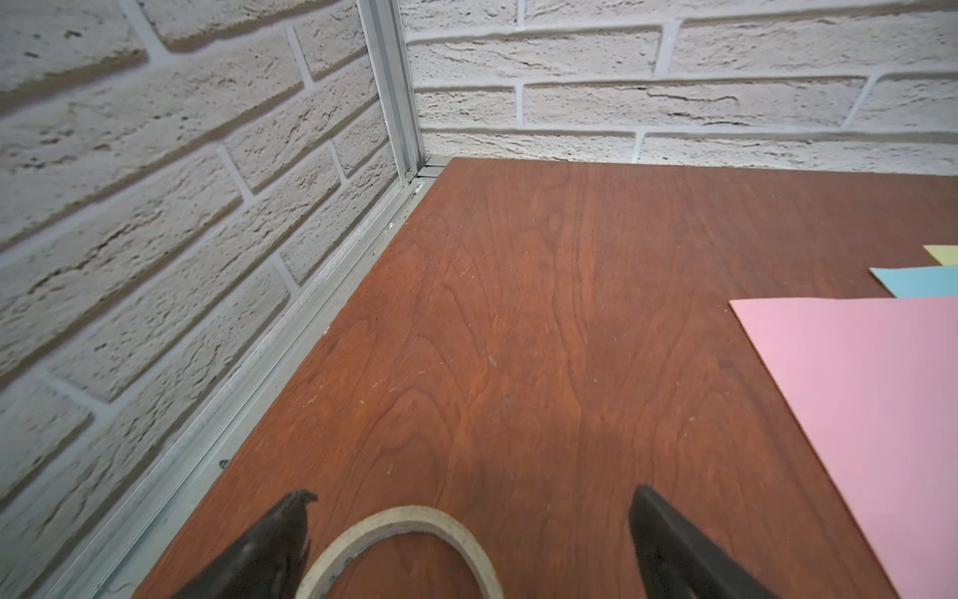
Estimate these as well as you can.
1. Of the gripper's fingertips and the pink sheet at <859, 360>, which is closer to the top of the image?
The pink sheet at <859, 360> is nearer the top of the image than the gripper's fingertips.
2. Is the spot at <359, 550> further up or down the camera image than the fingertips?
In the camera image, the spot at <359, 550> appears further down.
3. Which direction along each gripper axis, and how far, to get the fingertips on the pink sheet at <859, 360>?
It's 22.4 centimetres right, 2.4 centimetres down and 9.8 centimetres forward in the gripper's frame.
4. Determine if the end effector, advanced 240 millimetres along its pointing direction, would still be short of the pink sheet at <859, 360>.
nope
